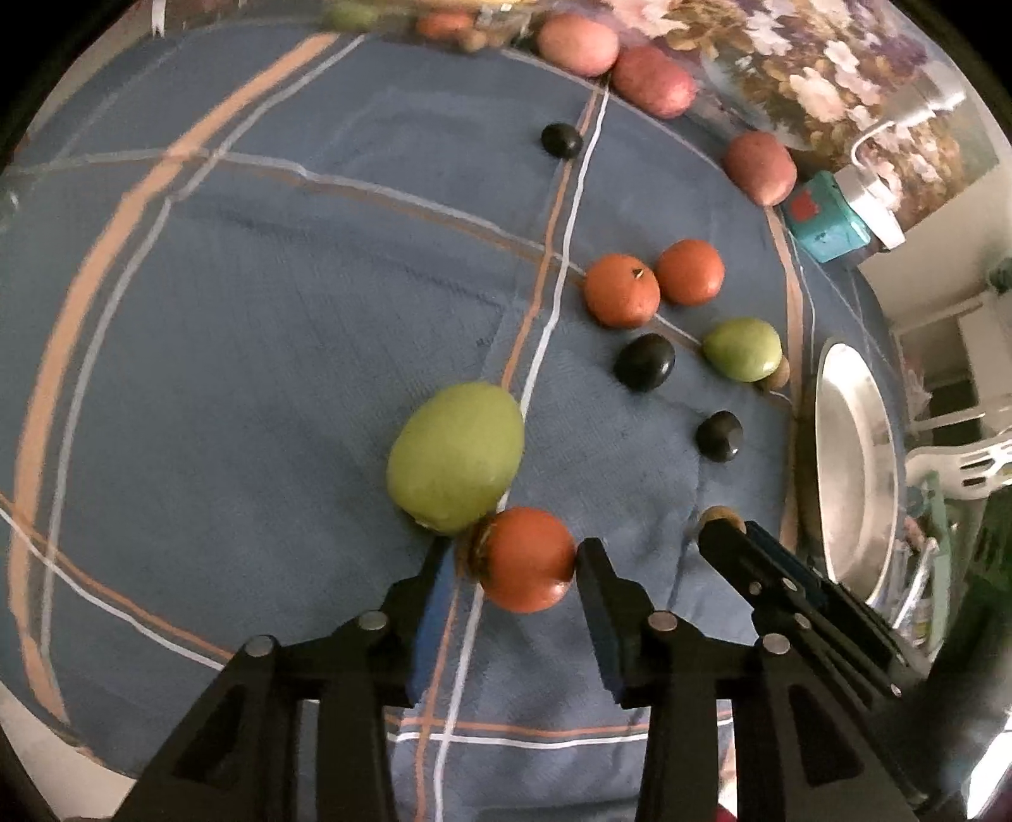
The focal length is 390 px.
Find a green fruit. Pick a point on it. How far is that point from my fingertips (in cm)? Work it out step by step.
Where the fingertips would meet: at (510, 545), depth ≈ 13.1 cm
Green fruit: at (455, 458), depth ≈ 11.1 cm
Ahead = object depth - fingertip depth = 11.1 - 13.1 = -2.0 cm
Right of the fingertips ≈ -1.6 cm
Down from the fingertips ≈ -3.1 cm
Straight-line distance = √(ahead² + right² + down²) = √((-2.0)² + (-1.6)² + (-3.1)²) = 4.0 cm
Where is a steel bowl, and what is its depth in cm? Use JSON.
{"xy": [845, 415], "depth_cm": 27.1}
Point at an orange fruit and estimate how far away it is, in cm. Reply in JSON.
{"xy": [620, 286], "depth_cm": 15.4}
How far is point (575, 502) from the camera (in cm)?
15.7
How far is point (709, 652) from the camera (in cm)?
6.7
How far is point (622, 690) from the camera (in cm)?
6.3
